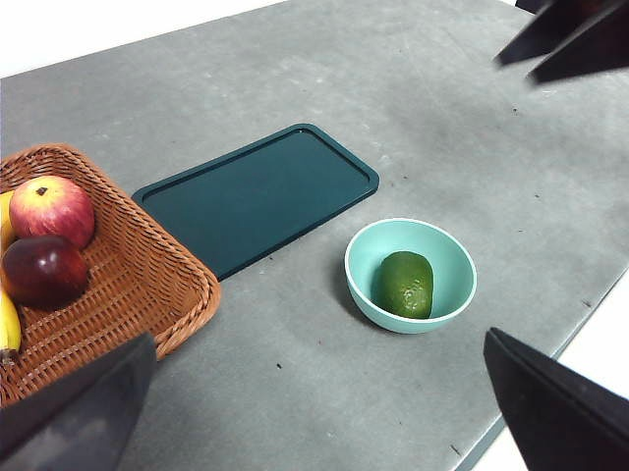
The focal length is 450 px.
[INFO] the banana located at x=10, y=321 forward separation from the jaw tips along the gripper's axis: 21.5 cm
[INFO] fingertip distance (the red apple-like fruit located at x=49, y=205): 38.1 cm
[INFO] forward end effector travel left to the pale teal bowl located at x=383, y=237: 32.7 cm
[INFO] the banana located at x=10, y=321 horizontal side vs hand: Left
[INFO] end effector lateral offset to the dark rectangular tray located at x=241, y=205: Left by 9.5 cm
